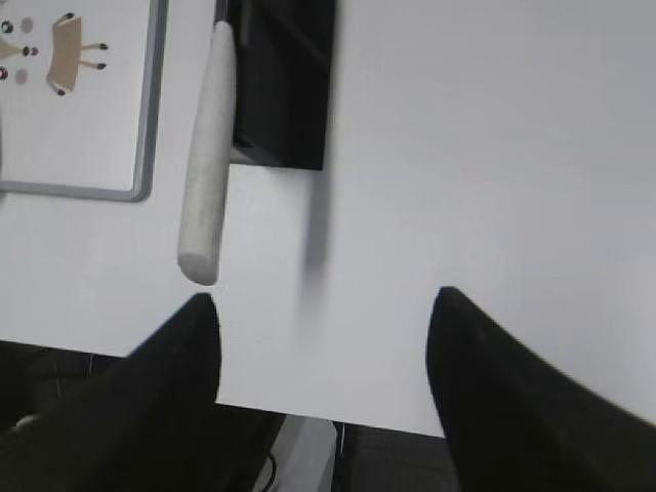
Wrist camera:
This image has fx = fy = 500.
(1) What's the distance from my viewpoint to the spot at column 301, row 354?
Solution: About 37.1 centimeters
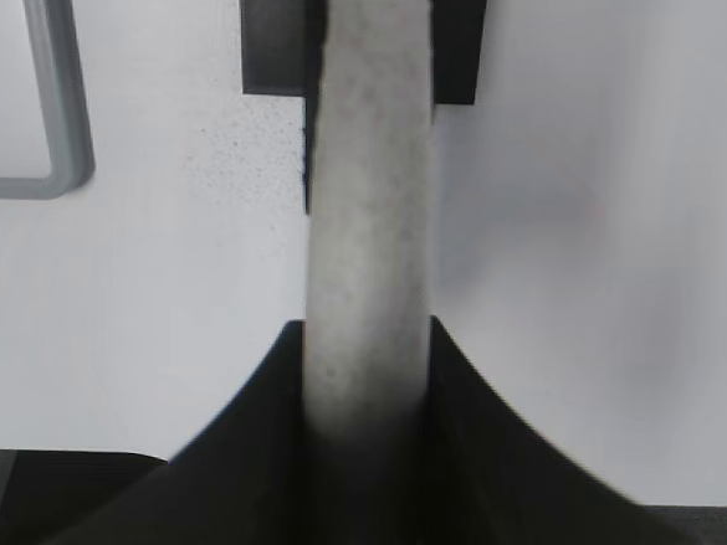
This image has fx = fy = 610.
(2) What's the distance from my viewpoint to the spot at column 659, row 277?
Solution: About 23.4 centimeters
